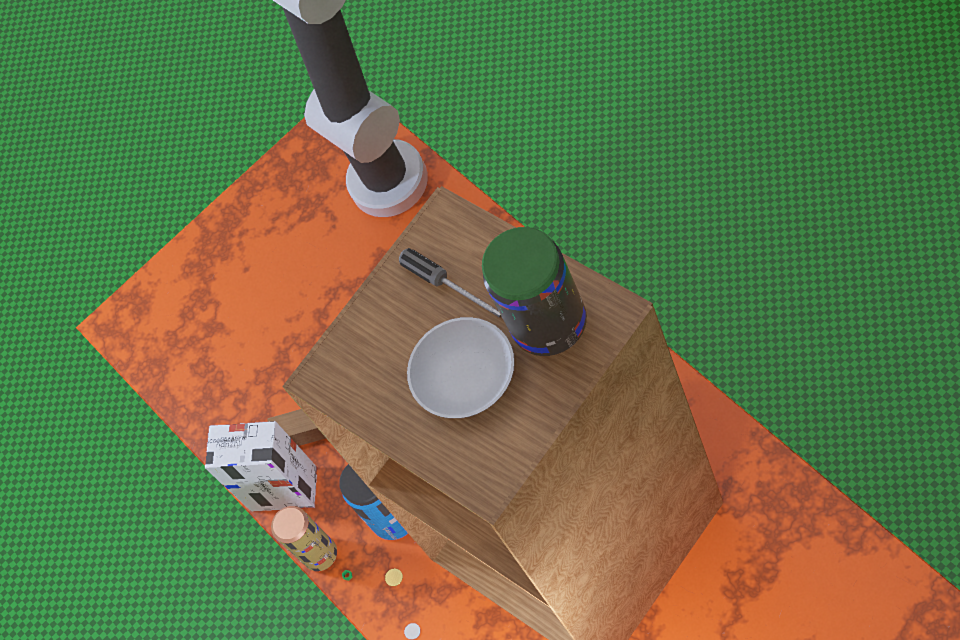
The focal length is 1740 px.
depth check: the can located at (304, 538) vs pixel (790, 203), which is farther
Pixel (790, 203).
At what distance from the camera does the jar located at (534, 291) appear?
About 172cm.
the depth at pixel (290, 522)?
About 236cm.
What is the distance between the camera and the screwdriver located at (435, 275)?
About 189cm.
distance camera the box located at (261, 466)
About 237cm.
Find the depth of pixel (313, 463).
About 253cm.
